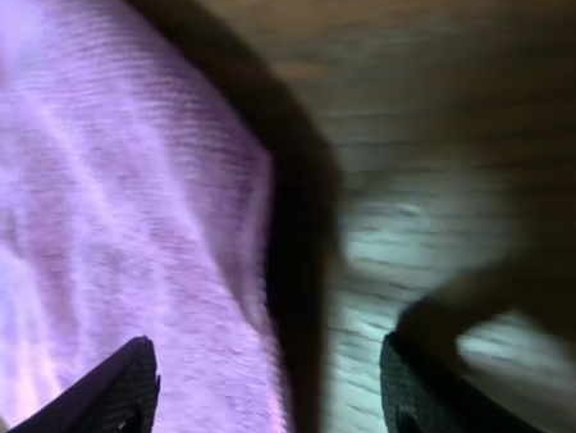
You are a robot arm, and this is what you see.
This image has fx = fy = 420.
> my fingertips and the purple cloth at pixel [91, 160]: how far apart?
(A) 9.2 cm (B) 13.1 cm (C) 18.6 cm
A
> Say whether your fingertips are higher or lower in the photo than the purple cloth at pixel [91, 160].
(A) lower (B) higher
A
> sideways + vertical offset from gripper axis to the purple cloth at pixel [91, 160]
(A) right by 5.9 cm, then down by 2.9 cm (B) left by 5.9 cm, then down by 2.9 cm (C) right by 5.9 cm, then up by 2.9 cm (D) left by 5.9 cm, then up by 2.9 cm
D
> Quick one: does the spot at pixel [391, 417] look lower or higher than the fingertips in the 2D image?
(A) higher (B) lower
B
